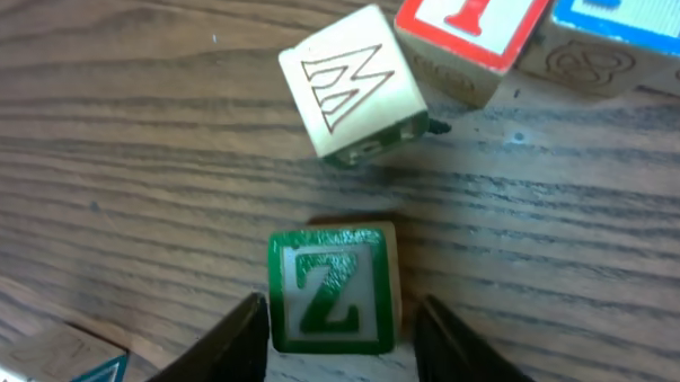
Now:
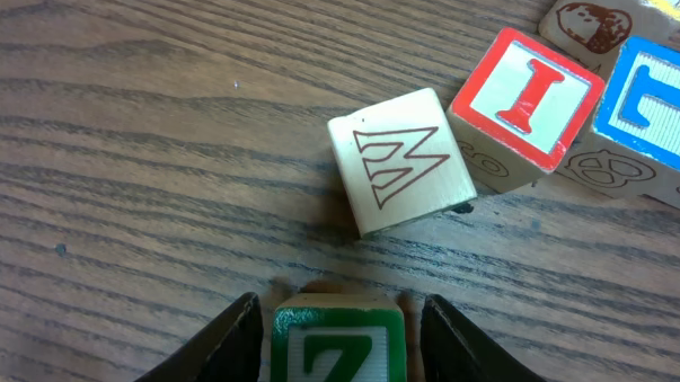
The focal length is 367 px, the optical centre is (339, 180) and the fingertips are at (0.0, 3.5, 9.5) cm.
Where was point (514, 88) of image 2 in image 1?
out of view
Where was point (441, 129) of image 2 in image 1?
[386, 45]
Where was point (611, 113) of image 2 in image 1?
out of view
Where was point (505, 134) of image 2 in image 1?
[453, 40]
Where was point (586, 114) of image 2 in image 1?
[545, 3]
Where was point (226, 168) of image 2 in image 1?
[214, 118]
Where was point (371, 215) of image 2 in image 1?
[324, 141]
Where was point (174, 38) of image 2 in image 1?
[155, 3]
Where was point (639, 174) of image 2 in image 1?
[619, 63]
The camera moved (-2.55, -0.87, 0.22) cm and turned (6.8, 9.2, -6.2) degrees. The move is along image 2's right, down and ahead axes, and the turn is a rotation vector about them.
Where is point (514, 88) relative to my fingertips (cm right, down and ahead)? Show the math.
Match in image 1: out of view, so can't triangulate
Depth by eye ≈ 9.2 cm
Right of the camera = (x - centre x) × depth / focal length = (514 - 339) × 9.2 / 367 = 4.4 cm
Down from the camera = (y - centre y) × depth / focal length = (88 - 180) × 9.2 / 367 = -2.3 cm
From the fingertips = (right, down, depth) - fingertips = (4.4, -2.3, 9.2) - (0.0, 3.5, 9.5) = (4.4, -5.8, -0.3) cm
Would closing now pinch that exact spot? no
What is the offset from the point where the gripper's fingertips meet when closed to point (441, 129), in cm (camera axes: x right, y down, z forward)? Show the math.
Match in image 1: (386, 45)
Lens distortion: small
Without the rotation = (386, 45) rotated by (-6.8, -9.2, 6.2) degrees = (338, 96)
Parallax in x = 338 - 441 = -103 px
Pixels from centre = 338 - 339 = -1 px
Depth = (focal length × move right - pixels from centre × move ahead) / parallax = (367 × (-2.55) - (-1) × 0.22) / (-103) = (-935.85 - (-0.22)) / (-103) = -935.63 / (-103) = 9.1 cm
Right of the camera = (x - centre x) × depth / focal length = (441 - 339) × 9.1 / 367 = 2.5 cm
Down from the camera = (y - centre y) × depth / focal length = (129 - 180) × 9.1 / 367 = -1.3 cm
From the fingertips = (right, down, depth) - fingertips = (2.5, -1.3, 9.1) - (0.0, 3.5, 9.5) = (2.5, -4.8, -0.4) cm
Would closing now pinch that exact spot? no
